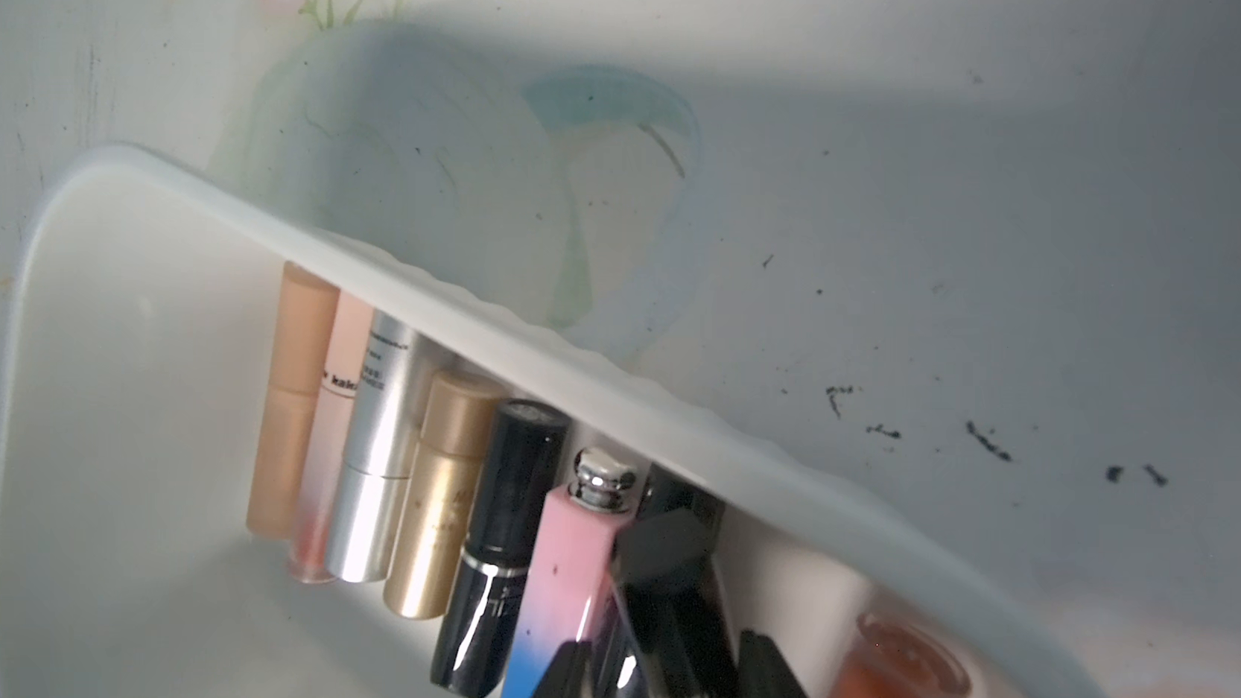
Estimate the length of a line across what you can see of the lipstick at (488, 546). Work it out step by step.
Physical size ≈ 1.8 cm
Edges: (465, 540), (531, 557)
Size in pixels = sqrt((531 - 465)^2 + (557 - 540)^2) = 68 px
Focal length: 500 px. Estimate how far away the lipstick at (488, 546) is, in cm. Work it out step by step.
Depth = focal length * physical size / size in pixels = 500 * 1.8 / 68 = 13.2 cm
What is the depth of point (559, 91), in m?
0.14
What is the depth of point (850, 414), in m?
0.12
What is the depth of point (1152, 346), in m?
0.10
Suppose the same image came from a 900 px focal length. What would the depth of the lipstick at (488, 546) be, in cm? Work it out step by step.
Depth = focal length * physical size / size in pixels = 900 * 1.8 / 68 = 23.8 cm
